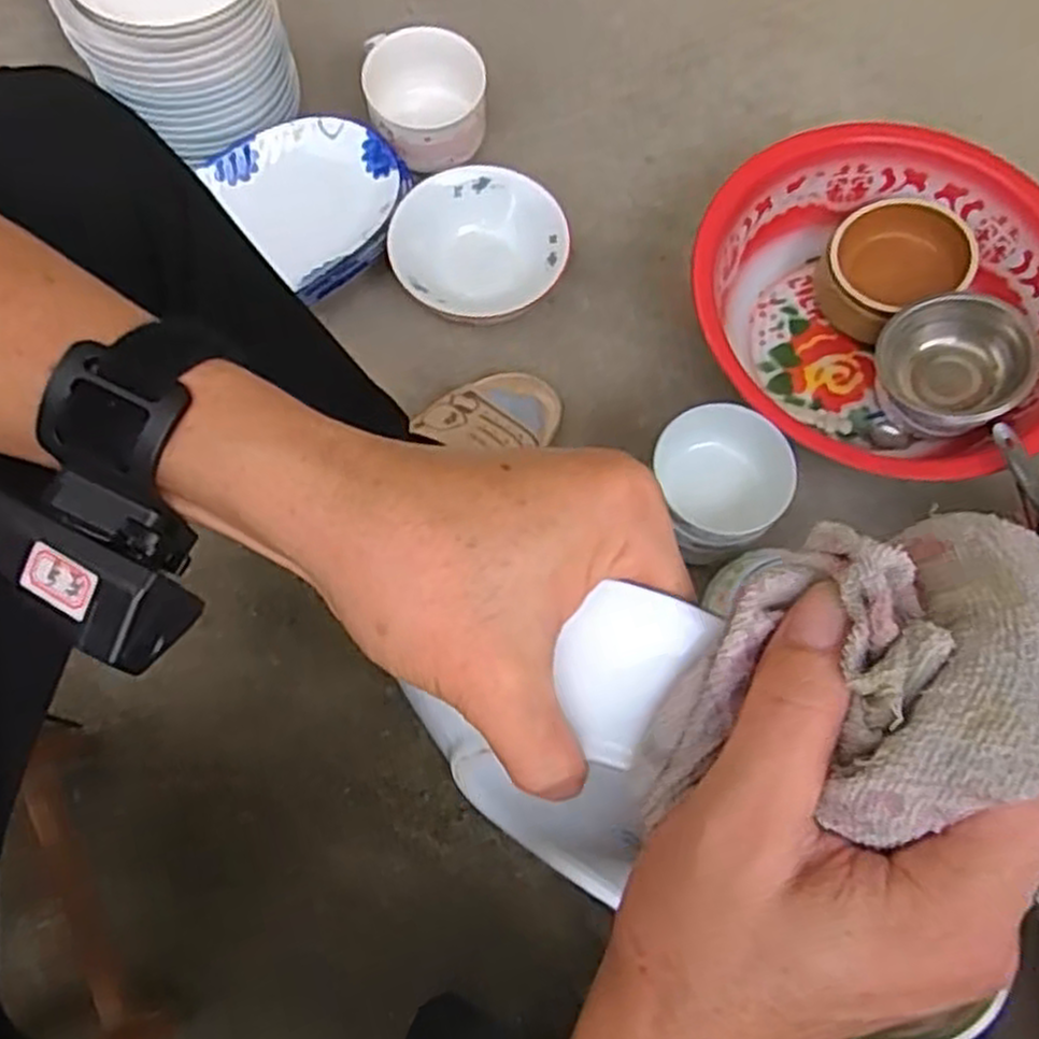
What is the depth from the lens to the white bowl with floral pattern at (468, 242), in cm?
85.4
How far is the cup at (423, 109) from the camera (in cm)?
88.6
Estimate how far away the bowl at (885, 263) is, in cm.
84.0
